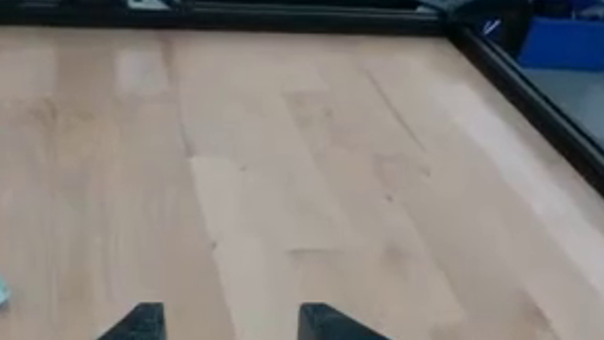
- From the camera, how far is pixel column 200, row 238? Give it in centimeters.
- roughly 41.5 centimeters
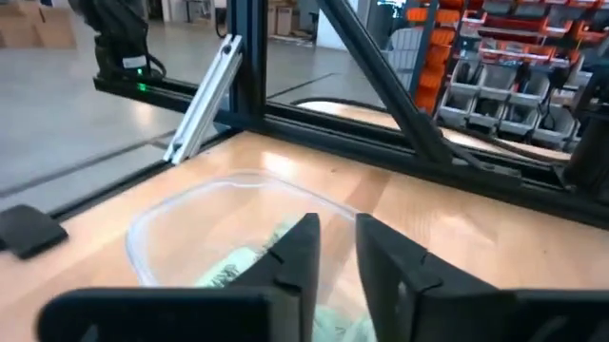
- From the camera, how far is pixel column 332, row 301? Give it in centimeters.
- roughly 16.8 centimeters
